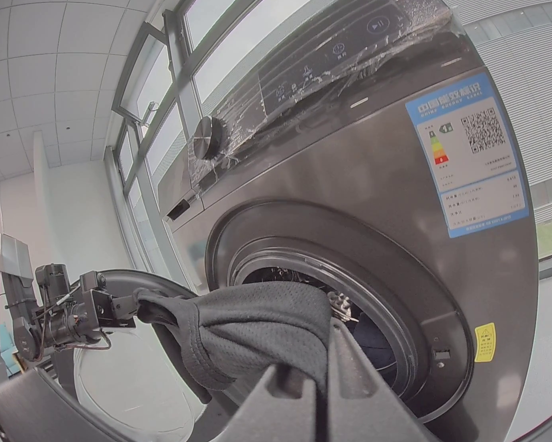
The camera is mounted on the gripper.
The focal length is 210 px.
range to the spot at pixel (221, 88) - 1324 mm.
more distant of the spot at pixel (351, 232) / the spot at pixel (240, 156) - The spot at pixel (240, 156).
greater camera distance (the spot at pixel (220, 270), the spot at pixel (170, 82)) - The spot at pixel (170, 82).
